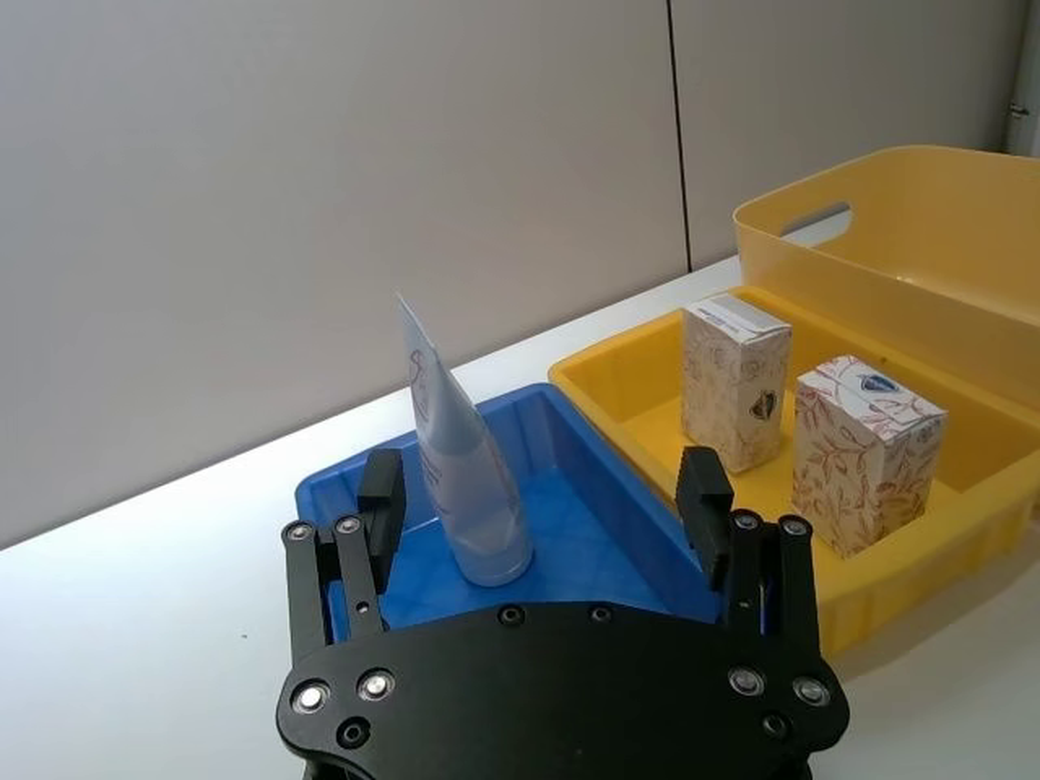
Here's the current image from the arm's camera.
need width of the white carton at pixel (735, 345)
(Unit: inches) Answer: 2.6 inches
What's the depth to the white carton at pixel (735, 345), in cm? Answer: The white carton at pixel (735, 345) sits about 36.6 centimetres away.
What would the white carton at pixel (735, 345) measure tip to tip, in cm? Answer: Around 10.9 centimetres, longest side.
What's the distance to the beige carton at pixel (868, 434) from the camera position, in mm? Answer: Roughly 288 millimetres.
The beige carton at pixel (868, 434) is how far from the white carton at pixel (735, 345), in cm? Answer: Approximately 9.7 centimetres.
